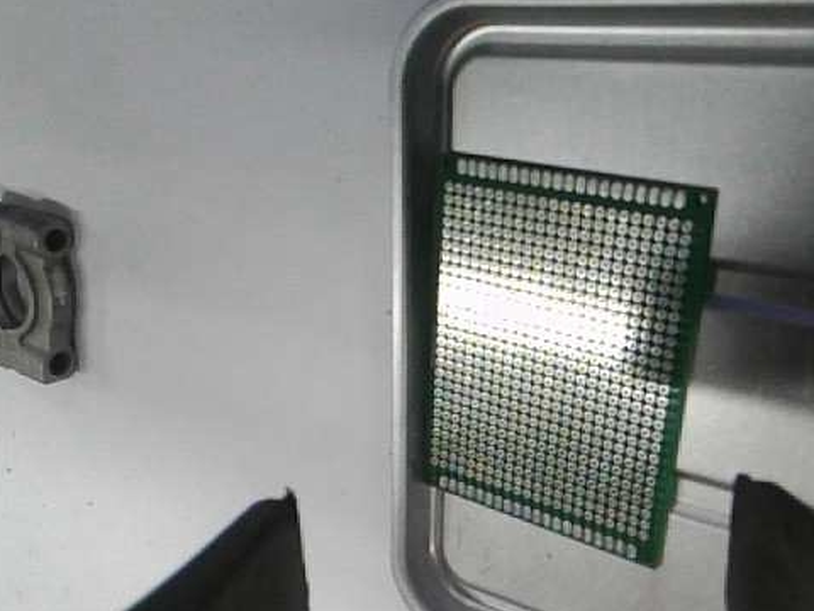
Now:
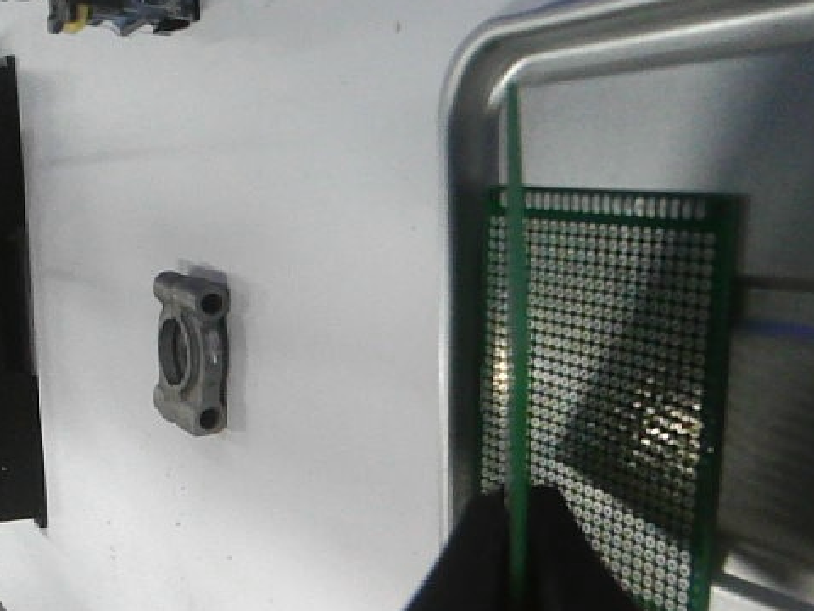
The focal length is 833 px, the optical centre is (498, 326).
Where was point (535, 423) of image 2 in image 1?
[495, 379]
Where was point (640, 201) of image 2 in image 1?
[617, 184]
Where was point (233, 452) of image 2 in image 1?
[88, 396]
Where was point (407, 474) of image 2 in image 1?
[333, 421]
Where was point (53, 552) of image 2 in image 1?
out of view
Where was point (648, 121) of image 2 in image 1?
[627, 110]
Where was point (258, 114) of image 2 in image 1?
[109, 28]
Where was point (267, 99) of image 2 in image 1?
[122, 13]
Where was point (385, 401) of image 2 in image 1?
[304, 350]
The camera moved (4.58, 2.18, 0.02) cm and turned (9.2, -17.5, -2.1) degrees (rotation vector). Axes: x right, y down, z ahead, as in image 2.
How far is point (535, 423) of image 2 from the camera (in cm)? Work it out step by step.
Same point in image 1: (495, 379)
Lens distortion: small
Without the rotation = (495, 379) rotated by (-9.2, 17.5, 2.1) degrees = (756, 528)
Shift in x = 756 - 535 = 221 px
Pixels from centre = 756 - 498 = 258 px
Depth = (focal length * move right - pixels from centre * move ahead) / shift = (833 * 4.58 - 258 * 0.02) / 221 = (3815.14 - 5.16) / 221 = 3809.98 / 221 = 17.2 cm
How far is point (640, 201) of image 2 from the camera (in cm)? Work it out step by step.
Same point in image 1: (617, 184)
Lens distortion: small
Without the rotation = (617, 184) rotated by (-9.2, 17.5, 2.1) degrees = (897, 323)
Shift in x = 897 - 640 = 257 px
Pixels from centre = 897 - 498 = 399 px
Depth = (focal length * move right - pixels from centre * move ahead) / shift = (833 * 4.58 - 399 * 0.02) / 257 = (3815.14 - 7.98) / 257 = 3807.16 / 257 = 14.8 cm
